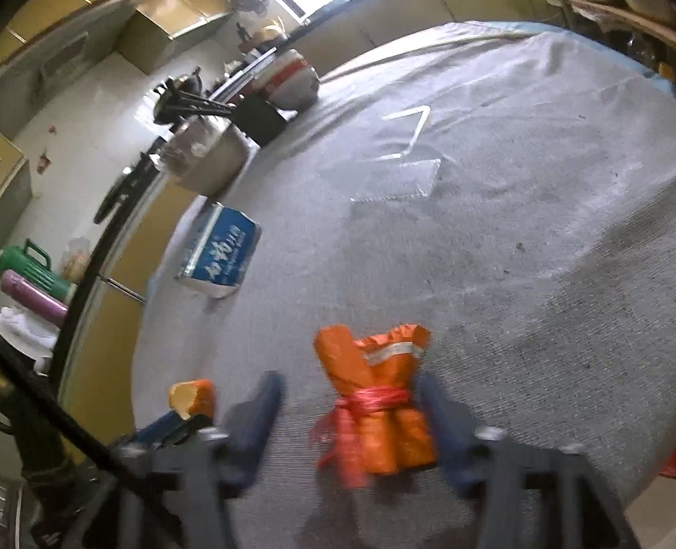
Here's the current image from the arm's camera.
Measured from the camera, the surface at (205,329) sits behind the surface at (494,326) by 16.3 cm.
Measured from the camera, the peel seen at (191,397) sits behind the surface at (385,520) by 9.6 cm.
Measured from the camera, the surface at (249,57) sits behind the surface at (180,402) by 120.1 cm.
Measured from the camera, the surface at (211,243) sits behind the surface at (397,219) by 8.6 cm.
Taking depth into account, the peel seen at (191,397) and the surface at (180,402) are 1.2 cm apart.
A straight line from the surface at (494,326) to the surface at (397,219) would be 9.8 cm long.
The distance separating the surface at (211,243) and the surface at (205,329) is roughly 8.8 cm.
